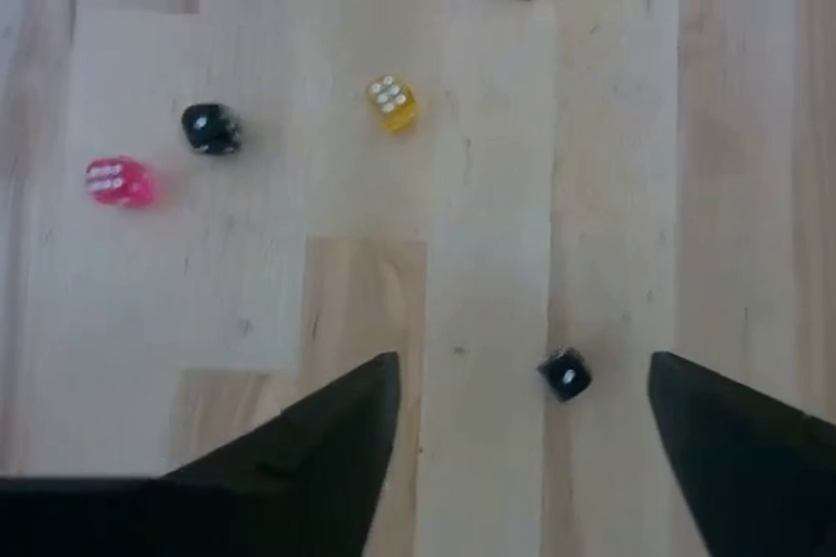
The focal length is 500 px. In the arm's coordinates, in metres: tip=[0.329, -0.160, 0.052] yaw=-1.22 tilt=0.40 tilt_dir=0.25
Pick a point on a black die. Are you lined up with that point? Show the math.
Black die: at (565, 373)
Going straight down, the gripper lands at: (503, 345)
Offset right in the image ≈ 0.019 m
Offset up in the image ≈ -0.008 m
Image right, in the arm's axes = (cos(yaw), sin(yaw)) = (cos(-1.22), sin(-1.22)) = (0.344, -0.939)
Image up, in the arm's axes = (-sin(yaw), cos(yaw)) = (0.939, 0.344)
Move = offset right × image right + offset up × image up = 0.019 × (0.344, -0.939) + (-0.008) × (0.939, 0.344) = (-0.001, -0.021) m
Target = tip + move = (0.329, -0.160) + (-0.001, -0.021) = (0.328, -0.181) m
Length of the move = √((-0.001)² + (-0.021)²) = 0.021 m
Lined up (within 0.02 m)? 0.021 ≥ 0.02, so no
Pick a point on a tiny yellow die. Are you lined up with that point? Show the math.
Tiny yellow die: at (390, 95)
Going straight down, the gripper lands at: (503, 345)
Offset right in the image ≈ -0.039 m
Offset up in the image ≈ 0.087 m
Image right, in the arm's axes = (cos(yaw), sin(yaw)) = (cos(-1.22), sin(-1.22)) = (0.344, -0.939)
Image up, in the arm's axes = (-sin(yaw), cos(yaw)) = (0.939, 0.344)
Move = offset right × image right + offset up × image up = -0.039 × (0.344, -0.939) + 0.087 × (0.939, 0.344) = (0.068, 0.067) m
Target = tip + move = (0.329, -0.160) + (0.068, 0.067) = (0.397, -0.093) m
Length of the move = √(0.068² + 0.067²) = 0.095 m
Lined up (within 0.02 m)? 0.095 ≥ 0.02, so no
